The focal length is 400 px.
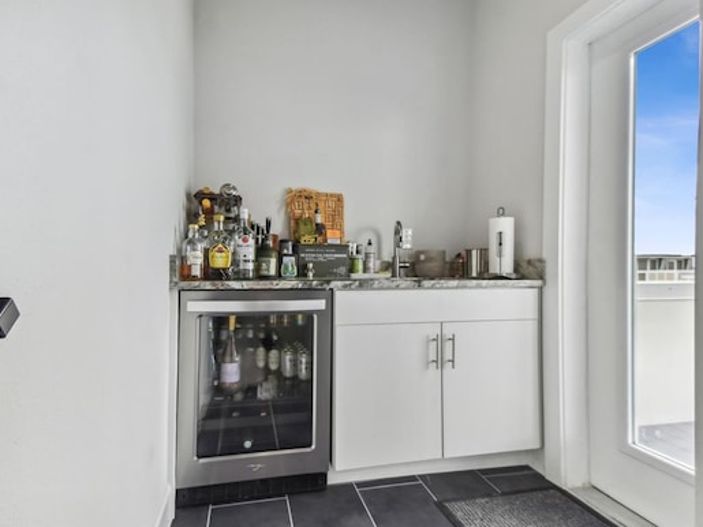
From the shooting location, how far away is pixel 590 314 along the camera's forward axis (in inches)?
73.1

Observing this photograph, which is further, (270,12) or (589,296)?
(270,12)

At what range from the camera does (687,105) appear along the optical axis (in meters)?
1.55

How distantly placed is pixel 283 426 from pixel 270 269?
29.2 inches

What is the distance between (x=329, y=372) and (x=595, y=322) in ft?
3.95

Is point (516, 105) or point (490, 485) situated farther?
point (516, 105)

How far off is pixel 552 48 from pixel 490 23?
0.69 metres

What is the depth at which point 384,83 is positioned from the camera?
2.54 metres

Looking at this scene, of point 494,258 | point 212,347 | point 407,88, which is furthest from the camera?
point 407,88

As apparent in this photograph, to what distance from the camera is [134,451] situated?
1.00 metres

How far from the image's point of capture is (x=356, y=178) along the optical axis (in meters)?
2.48

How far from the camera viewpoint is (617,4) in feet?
5.40

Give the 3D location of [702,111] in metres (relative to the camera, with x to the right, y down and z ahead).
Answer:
(0.99, -0.43, 1.20)

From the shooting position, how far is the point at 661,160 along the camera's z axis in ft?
5.37

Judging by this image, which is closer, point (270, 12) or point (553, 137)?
point (553, 137)

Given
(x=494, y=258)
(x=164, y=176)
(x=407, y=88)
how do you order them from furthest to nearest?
(x=407, y=88)
(x=494, y=258)
(x=164, y=176)

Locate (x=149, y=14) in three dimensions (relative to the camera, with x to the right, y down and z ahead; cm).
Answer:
(-59, -73, 114)

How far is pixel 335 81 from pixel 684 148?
174 centimetres

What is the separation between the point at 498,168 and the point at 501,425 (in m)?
1.41

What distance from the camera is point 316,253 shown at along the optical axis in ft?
6.73

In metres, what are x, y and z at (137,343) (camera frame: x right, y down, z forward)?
(-0.58, 0.21, 1.03)

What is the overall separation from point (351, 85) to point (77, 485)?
7.86 ft

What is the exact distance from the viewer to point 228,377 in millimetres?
1715
